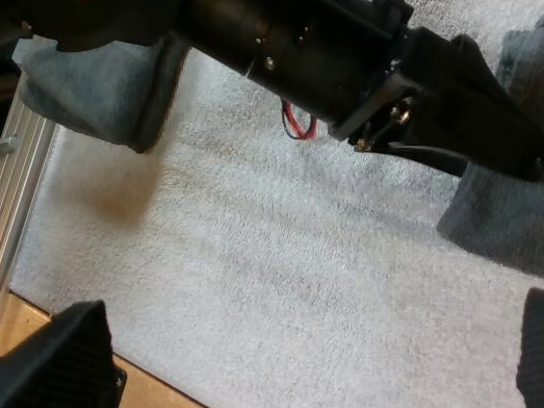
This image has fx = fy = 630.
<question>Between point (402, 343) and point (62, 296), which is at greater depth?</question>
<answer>point (62, 296)</answer>
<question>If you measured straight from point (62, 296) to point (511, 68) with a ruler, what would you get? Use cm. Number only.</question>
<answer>42.5</answer>
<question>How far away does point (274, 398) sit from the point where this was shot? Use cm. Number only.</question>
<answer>41.9</answer>
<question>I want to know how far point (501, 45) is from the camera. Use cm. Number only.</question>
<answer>37.2</answer>
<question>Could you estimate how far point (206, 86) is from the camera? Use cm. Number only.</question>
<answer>52.1</answer>
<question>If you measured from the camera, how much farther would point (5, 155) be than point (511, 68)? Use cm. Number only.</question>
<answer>30.5</answer>
